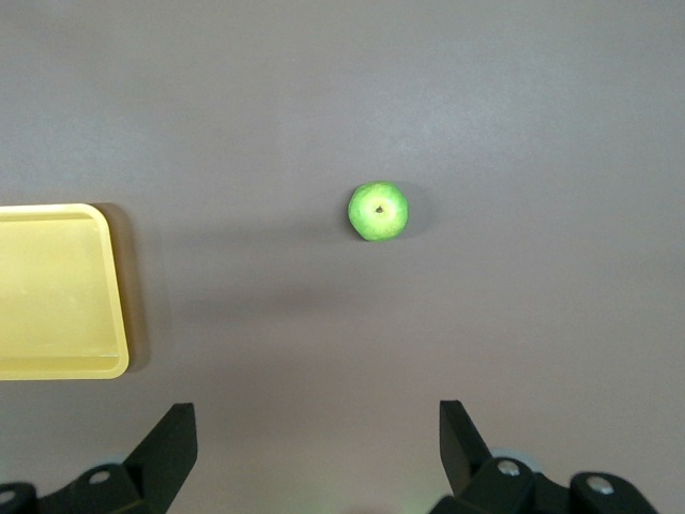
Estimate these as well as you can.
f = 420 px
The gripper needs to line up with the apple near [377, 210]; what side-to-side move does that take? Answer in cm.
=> right: 5.4 cm
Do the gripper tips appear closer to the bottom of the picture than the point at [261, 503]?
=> no
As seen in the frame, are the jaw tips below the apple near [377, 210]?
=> yes
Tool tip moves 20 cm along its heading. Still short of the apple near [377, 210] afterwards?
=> yes
